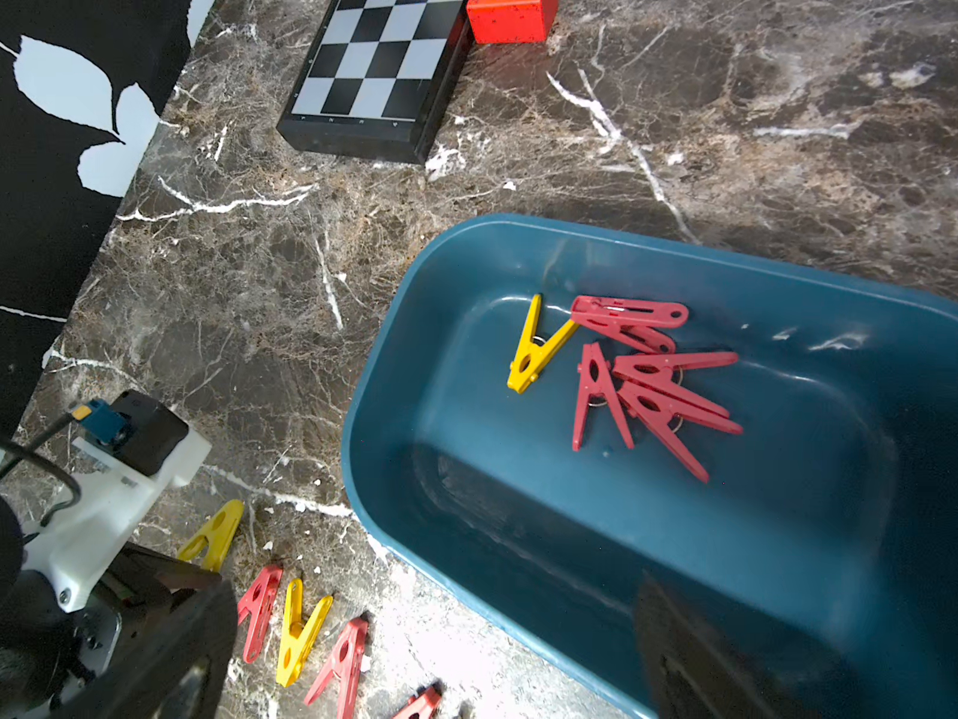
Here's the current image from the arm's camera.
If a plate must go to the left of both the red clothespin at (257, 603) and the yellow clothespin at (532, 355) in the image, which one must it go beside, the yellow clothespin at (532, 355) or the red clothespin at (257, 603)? the red clothespin
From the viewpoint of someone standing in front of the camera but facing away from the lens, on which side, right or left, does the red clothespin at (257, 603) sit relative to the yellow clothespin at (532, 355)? left
